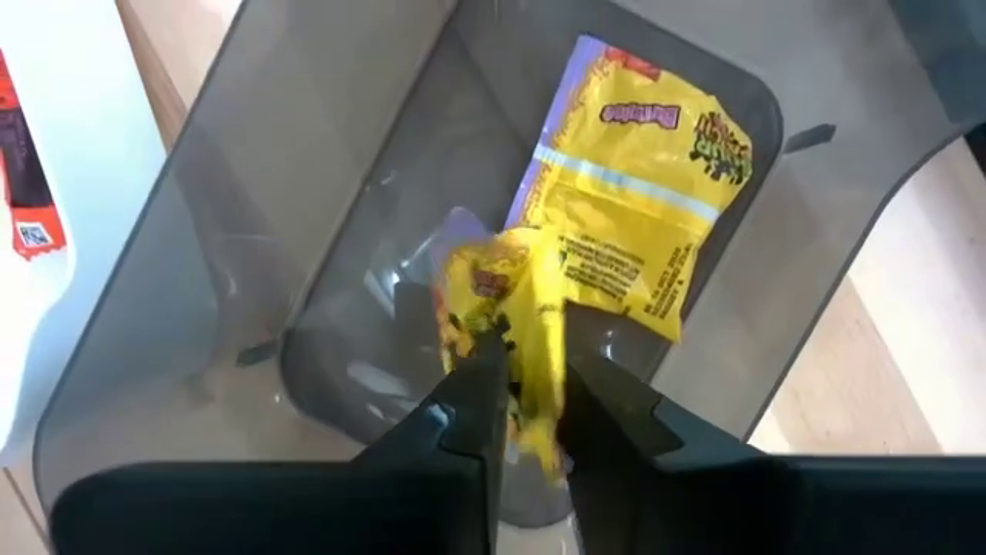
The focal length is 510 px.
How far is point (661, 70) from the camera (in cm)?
15.7
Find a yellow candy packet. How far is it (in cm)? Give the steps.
Pixel: (641, 164)
Edge pixels: (580, 302), (677, 77)
Span in pixels = √((677 - 580)² + (302 - 77)²) = 245 px
True span ≈ 7.6 cm
Distance from the camera = focal length · true span / span in pixels = 510 · 7.6 / 245 = 15.8 cm
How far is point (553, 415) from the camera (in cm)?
9.4
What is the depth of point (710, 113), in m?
0.150
